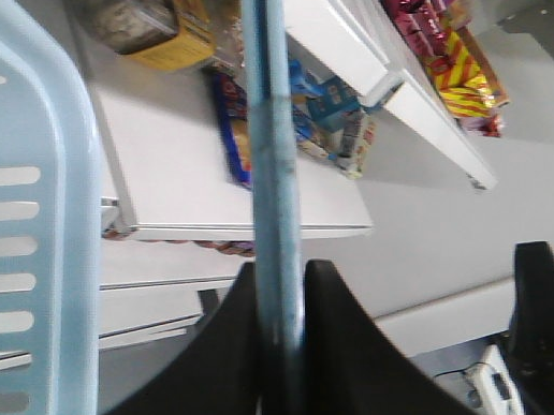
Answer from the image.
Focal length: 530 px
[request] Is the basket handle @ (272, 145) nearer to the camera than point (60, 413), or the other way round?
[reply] the basket handle @ (272, 145)
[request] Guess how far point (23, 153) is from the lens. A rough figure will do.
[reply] approx. 10 in
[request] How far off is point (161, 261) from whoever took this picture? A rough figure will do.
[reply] approx. 40 in
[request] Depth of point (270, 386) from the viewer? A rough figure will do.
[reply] approx. 4 in
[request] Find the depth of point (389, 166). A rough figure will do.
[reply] approx. 59 in
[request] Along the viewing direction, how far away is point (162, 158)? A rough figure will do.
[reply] approx. 25 in
